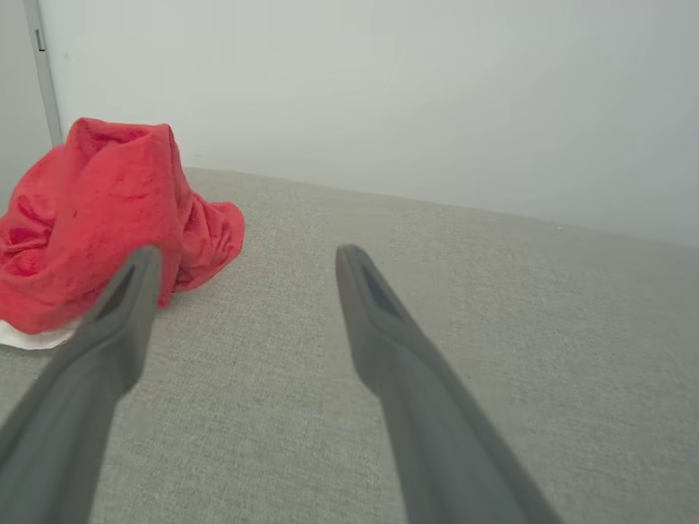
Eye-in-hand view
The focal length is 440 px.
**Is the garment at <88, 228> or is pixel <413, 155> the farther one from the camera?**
pixel <413, 155>

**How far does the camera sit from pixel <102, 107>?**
69.8 centimeters

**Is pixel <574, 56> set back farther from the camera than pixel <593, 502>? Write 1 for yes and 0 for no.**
1

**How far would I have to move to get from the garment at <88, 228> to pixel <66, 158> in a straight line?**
6.6 centimeters

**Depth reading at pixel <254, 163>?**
71.9 centimeters

